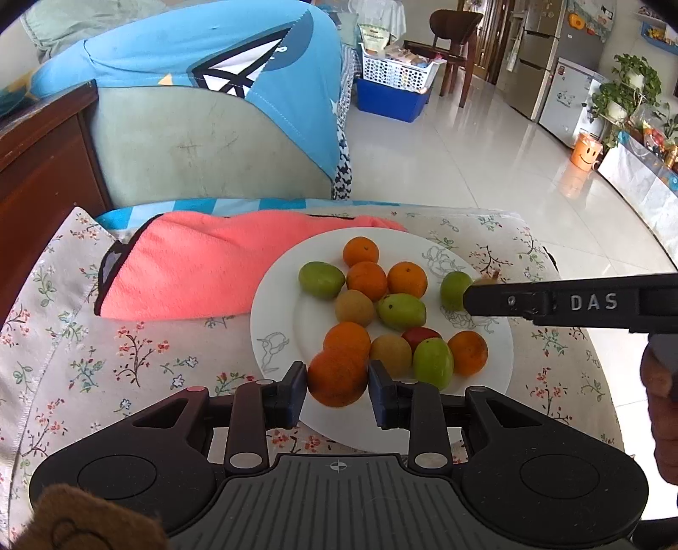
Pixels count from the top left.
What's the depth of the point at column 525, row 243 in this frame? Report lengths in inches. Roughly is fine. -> ~14 in.
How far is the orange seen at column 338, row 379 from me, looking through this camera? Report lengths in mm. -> ~132 mm.
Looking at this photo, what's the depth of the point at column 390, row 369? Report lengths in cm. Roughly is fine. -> ~20 cm.
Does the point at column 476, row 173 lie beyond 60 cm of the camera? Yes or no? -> Yes.
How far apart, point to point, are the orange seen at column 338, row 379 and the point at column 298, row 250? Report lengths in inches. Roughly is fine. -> ~6 in.
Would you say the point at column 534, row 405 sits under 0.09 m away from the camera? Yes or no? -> No.
